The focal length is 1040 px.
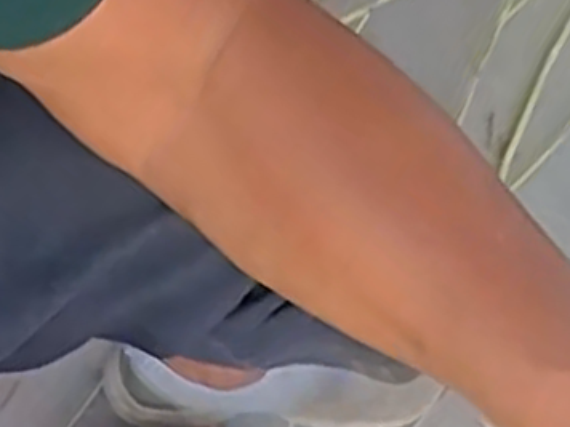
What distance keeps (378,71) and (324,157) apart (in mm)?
37

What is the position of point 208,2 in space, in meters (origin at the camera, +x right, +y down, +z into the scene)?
(-0.026, -0.069, 0.352)

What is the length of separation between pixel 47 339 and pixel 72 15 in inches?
10.25

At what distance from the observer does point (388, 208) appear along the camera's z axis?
33.7 cm

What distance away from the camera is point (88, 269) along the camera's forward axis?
440mm

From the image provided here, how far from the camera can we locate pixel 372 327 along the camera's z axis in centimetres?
35.1

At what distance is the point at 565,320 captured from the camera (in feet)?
1.032

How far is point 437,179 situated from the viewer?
33.7cm

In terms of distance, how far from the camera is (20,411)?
0.836 metres

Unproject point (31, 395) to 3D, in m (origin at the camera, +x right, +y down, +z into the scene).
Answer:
(-0.210, 0.150, 0.840)

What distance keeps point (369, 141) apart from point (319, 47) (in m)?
0.038

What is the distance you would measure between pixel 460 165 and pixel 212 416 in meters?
0.536

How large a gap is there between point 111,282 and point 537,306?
0.205 m

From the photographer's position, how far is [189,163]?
1.176 ft

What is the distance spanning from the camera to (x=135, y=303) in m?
0.482

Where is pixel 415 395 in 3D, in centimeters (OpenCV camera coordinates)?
(10.3, 14.5, 83.2)

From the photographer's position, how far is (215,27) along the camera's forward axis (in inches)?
13.85
